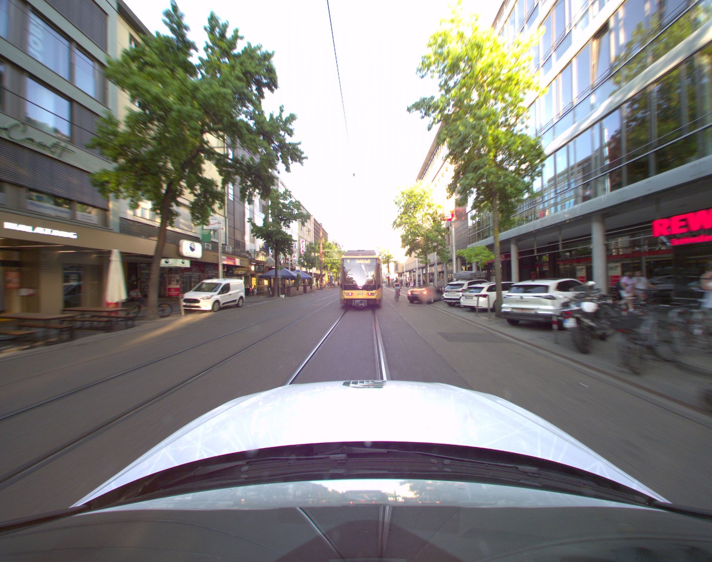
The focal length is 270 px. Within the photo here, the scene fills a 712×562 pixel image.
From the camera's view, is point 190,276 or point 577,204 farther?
point 190,276

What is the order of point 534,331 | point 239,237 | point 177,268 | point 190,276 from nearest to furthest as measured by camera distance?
1. point 534,331
2. point 177,268
3. point 190,276
4. point 239,237

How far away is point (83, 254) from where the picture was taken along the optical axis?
12936mm

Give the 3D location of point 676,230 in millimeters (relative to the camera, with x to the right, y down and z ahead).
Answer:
(9700, -1469, 8182)

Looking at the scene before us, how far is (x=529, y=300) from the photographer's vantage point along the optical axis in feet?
27.5

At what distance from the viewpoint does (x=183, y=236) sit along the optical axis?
1996 centimetres

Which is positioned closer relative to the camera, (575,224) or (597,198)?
(597,198)

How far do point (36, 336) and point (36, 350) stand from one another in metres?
2.13

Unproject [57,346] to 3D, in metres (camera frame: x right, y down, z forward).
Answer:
(-8.01, 1.77, 7.04)

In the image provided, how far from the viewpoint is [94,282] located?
528 inches

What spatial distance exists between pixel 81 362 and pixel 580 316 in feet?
34.9

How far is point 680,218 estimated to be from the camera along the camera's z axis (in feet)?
26.5

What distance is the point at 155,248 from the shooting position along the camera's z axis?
1399 cm

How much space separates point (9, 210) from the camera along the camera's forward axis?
32.9 ft

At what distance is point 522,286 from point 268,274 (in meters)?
27.0

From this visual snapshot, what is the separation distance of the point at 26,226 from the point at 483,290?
57.9 ft

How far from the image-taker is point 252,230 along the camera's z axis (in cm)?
2613

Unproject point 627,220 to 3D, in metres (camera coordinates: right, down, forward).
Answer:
(11.71, -2.56, 11.72)

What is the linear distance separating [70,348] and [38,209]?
28.5 feet

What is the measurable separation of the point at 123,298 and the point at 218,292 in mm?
5183

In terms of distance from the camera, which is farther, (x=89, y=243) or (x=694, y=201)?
(x=89, y=243)

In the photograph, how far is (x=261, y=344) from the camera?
22.0 ft

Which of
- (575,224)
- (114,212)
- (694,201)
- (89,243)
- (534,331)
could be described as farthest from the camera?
(114,212)
